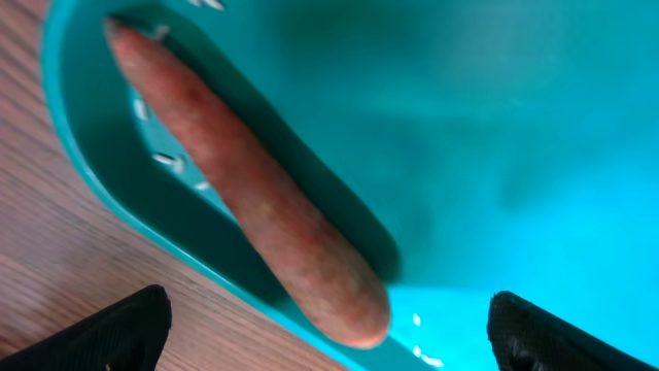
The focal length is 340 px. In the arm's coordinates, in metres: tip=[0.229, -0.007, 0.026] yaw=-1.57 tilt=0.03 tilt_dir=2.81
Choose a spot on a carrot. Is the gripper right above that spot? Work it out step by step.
Carrot: pixel (321, 269)
Going straight down, the gripper lands at: (328, 276)
Error right in the picture ~ -0.002 m
Error up in the picture ~ 0.002 m
Picture right, in the arm's axes = (cos(yaw), sin(yaw)) = (cos(-1.57), sin(-1.57)) = (0.001, -1.000)
Picture up, in the arm's axes = (-sin(yaw), cos(yaw)) = (1.000, 0.001)
Move = error right * picture right + error up * picture up = -0.002 * (0.001, -1.000) + 0.002 * (1.000, 0.001) = (0.002, 0.002) m
Goal = tip + move = (0.229, -0.007) + (0.002, 0.002) = (0.231, -0.005) m
Length of the move = sqrt(0.002**2 + 0.002**2) = 0.003 m
Lined up (within 0.02 m)? 0.003 < 0.02, so yes
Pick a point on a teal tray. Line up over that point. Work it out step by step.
Teal tray: pixel (454, 116)
Going straight down, the gripper lands at: (328, 276)
Error right in the picture ~ 0.038 m
Error up in the picture ~ 0.045 m
Picture right, in the arm's axes = (cos(yaw), sin(yaw)) = (cos(-1.57), sin(-1.57)) = (0.001, -1.000)
Picture up, in the arm's axes = (-sin(yaw), cos(yaw)) = (1.000, 0.001)
Move = error right * picture right + error up * picture up = 0.038 * (0.001, -1.000) + 0.045 * (1.000, 0.001) = (0.045, -0.038) m
Goal = tip + move = (0.229, -0.007) + (0.045, -0.038) = (0.274, -0.045) m
Length of the move = sqrt(0.045**2 + (-0.038)**2) = 0.059 m
Lined up already (within 0.02 m)? 0.059 >= 0.02, so no
